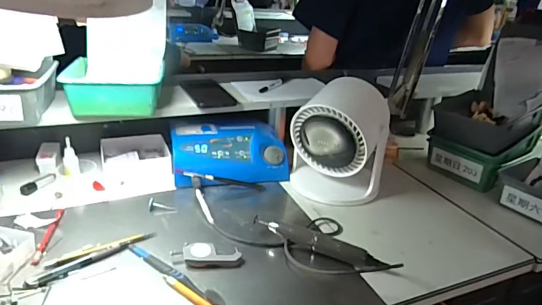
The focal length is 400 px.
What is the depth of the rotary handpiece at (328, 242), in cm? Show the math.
Opposite edges: (254, 219), (403, 266)
Physical span parallel to the image plane ≈ 23.2 cm
Span in pixels = √((403 - 254)² + (266 - 219)²) = 156 px
Depth = focal length × physical span / span in pixels = 400 × 23.2 / 156 = 59.5 cm
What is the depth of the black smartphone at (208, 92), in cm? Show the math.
Opposite edges: (179, 83), (237, 103)
Physical span parallel to the image plane ≈ 13.0 cm
Span in pixels = √((237 - 179)² + (103 - 83)²) = 61 px
Depth = focal length × physical span / span in pixels = 400 × 13.0 / 61 = 85.2 cm
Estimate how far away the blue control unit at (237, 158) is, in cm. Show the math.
Opposite edges: (172, 156), (286, 149)
Physical span parallel to the image plane ≈ 23.1 cm
Span in pixels = √((286 - 172)² + (156 - 149)²) = 114 px
Depth = focal length × physical span / span in pixels = 400 × 23.1 / 114 = 81.1 cm
